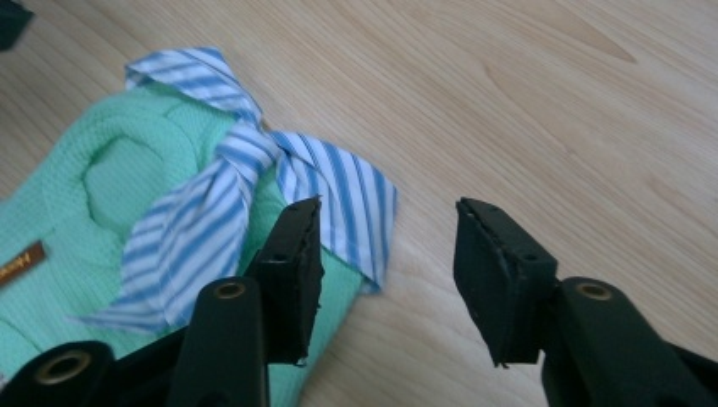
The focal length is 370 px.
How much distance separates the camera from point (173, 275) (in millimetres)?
136

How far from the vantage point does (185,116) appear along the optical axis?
0.542 ft

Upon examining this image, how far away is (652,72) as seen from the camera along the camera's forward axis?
181 mm

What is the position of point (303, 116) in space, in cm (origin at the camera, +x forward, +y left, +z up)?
(17.8, 2.6, 4.2)

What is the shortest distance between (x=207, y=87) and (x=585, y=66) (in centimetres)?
18.1

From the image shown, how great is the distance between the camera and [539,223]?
0.16m

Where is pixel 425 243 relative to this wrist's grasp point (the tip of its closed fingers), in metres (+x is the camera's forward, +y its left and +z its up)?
(0.047, -0.020, -0.011)

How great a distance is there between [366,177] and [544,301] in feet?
0.30

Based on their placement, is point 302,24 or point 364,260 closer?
point 364,260

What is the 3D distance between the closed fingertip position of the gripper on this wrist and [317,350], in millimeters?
62

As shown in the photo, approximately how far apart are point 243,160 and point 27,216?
101 mm

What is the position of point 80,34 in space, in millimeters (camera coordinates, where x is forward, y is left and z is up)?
(195, 149, 90)

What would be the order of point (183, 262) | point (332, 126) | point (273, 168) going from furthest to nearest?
1. point (332, 126)
2. point (273, 168)
3. point (183, 262)

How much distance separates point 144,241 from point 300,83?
0.10m

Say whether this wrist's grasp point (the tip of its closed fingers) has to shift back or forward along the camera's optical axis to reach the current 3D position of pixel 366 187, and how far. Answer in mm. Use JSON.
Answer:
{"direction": "forward", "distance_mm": 38}

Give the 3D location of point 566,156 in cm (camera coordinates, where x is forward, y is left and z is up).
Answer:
(16.9, -9.6, 2.1)

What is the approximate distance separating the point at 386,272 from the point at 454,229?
35 mm

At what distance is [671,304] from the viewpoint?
0.492ft

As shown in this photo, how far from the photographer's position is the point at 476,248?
0.09 metres

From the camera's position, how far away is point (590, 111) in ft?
0.58

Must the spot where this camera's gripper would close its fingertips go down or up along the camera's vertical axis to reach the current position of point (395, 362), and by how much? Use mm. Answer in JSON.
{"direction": "down", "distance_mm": 57}

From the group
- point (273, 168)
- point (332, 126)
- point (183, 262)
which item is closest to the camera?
point (183, 262)

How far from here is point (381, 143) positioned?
0.569 ft

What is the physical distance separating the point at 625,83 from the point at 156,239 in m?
0.23

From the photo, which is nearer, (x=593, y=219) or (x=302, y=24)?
(x=593, y=219)

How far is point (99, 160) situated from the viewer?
166 mm

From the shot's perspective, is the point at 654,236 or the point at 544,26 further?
the point at 544,26
